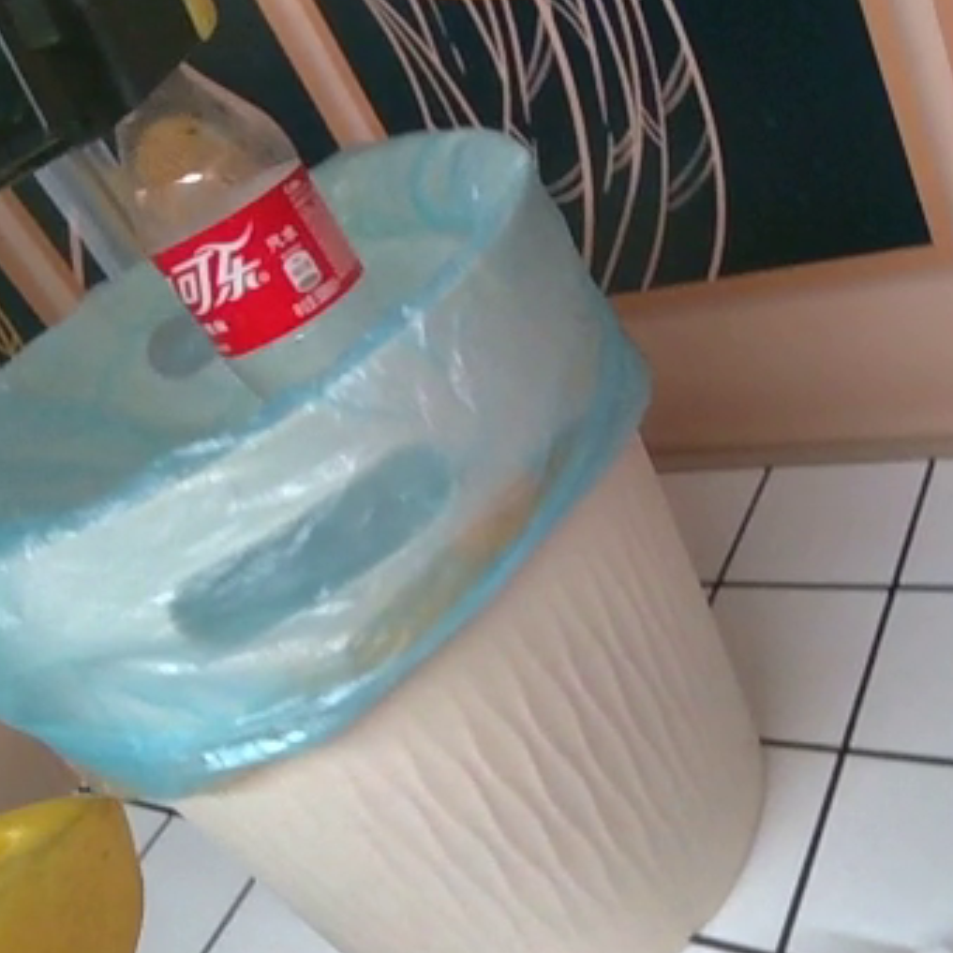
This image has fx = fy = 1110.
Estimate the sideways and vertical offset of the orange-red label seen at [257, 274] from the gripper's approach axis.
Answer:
Left 9.2 centimeters / down 4.2 centimeters
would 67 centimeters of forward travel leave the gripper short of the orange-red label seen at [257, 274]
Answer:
Nope
